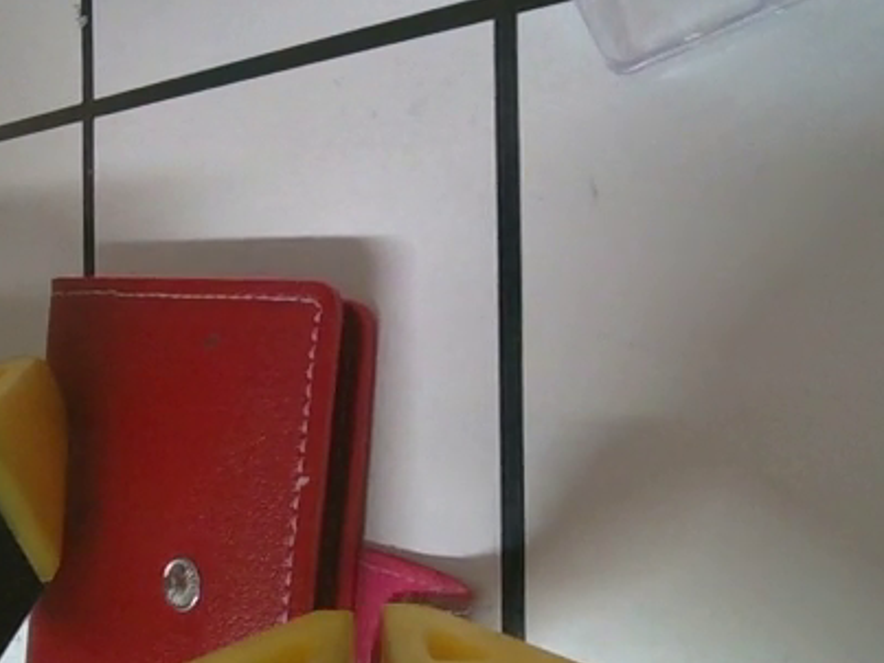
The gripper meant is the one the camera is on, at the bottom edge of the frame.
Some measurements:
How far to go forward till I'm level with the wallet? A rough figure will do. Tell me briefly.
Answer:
56 mm along the approach axis.
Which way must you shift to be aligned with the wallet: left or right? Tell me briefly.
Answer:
Left for the wallet.
